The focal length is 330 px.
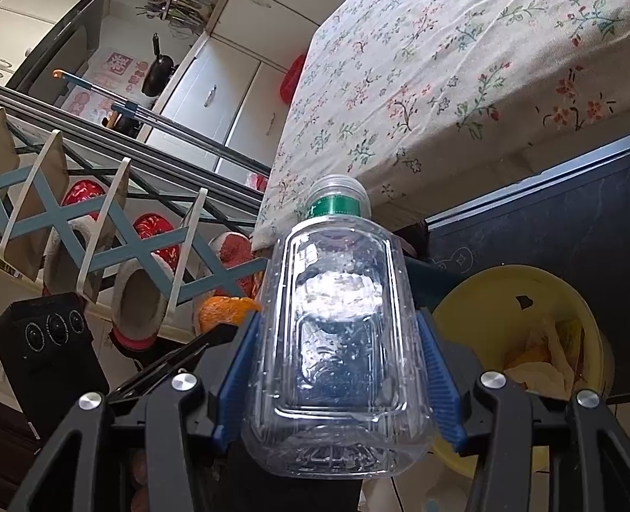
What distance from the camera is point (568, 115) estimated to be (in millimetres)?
120

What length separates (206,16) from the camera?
1.614m

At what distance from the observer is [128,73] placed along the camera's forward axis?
1645 mm

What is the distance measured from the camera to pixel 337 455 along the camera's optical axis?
0.084 m

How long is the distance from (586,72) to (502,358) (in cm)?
43.1

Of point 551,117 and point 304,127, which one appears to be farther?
point 304,127

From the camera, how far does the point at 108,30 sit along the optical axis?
1550mm

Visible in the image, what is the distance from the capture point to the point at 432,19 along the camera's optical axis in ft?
0.757

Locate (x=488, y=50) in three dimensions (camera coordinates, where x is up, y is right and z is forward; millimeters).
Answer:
(127, 107, 158)

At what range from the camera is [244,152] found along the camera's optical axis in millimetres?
1416

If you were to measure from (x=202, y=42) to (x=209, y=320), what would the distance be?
1.720 meters

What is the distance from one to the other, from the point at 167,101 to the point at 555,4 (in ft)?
4.875

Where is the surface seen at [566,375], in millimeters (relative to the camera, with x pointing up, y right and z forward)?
(-160, 316, 318)

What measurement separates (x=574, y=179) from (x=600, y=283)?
19.7 centimetres

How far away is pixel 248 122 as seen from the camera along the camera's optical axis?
146.0 centimetres

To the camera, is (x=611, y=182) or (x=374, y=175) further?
(x=611, y=182)

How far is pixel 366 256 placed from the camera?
0.117 metres

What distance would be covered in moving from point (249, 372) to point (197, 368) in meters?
0.016

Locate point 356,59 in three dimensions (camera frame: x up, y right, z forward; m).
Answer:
(0.238, 0.048, 0.354)

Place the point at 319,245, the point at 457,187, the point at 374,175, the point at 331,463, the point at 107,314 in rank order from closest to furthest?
1. the point at 331,463
2. the point at 319,245
3. the point at 457,187
4. the point at 374,175
5. the point at 107,314

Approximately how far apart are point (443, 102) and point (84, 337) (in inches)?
11.53

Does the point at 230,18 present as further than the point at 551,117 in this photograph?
Yes

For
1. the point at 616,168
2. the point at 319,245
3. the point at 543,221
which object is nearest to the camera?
the point at 319,245
